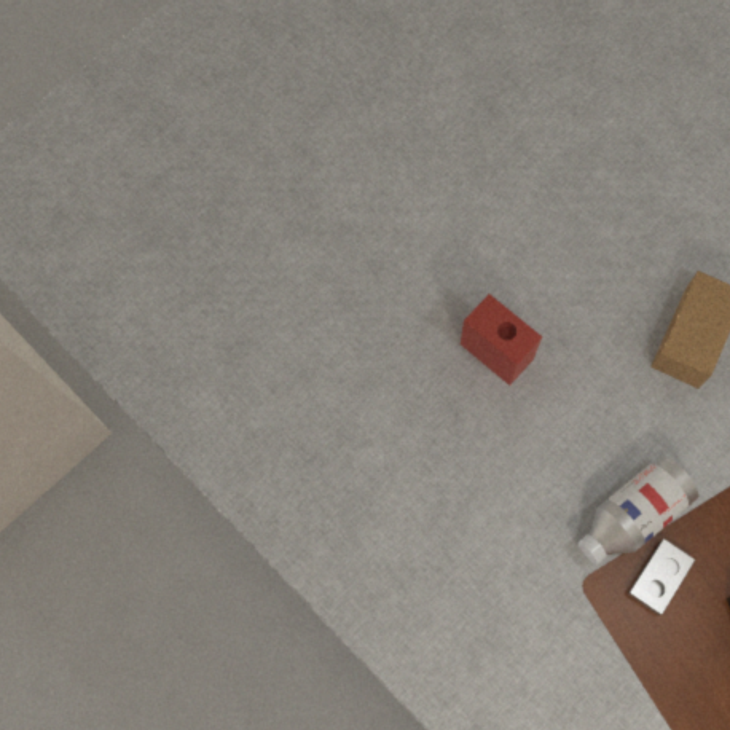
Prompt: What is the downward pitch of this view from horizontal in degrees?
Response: approximately 71 deg

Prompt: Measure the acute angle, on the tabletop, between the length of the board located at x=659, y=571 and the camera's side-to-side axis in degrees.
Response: approximately 54 deg

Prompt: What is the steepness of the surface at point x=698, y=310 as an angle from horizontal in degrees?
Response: approximately 0 deg

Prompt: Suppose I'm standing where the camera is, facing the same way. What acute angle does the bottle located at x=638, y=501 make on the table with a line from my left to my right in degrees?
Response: approximately 37 deg

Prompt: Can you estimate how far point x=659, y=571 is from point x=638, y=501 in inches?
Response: approximately 3 inches

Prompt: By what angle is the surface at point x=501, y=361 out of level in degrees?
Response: approximately 89 deg

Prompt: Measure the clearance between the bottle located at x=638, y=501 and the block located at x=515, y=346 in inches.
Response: approximately 7 inches

